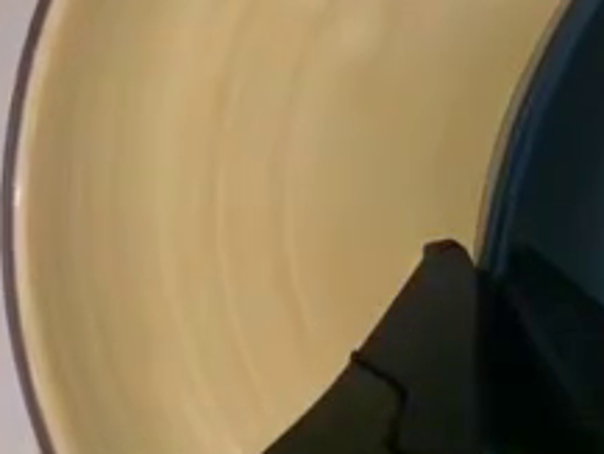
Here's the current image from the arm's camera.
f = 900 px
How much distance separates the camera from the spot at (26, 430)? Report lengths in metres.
0.216 metres
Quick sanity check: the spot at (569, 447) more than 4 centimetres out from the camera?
Yes
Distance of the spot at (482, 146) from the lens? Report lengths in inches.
7.8 inches
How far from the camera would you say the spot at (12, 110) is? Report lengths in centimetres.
20.0 centimetres
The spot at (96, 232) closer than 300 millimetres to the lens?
Yes
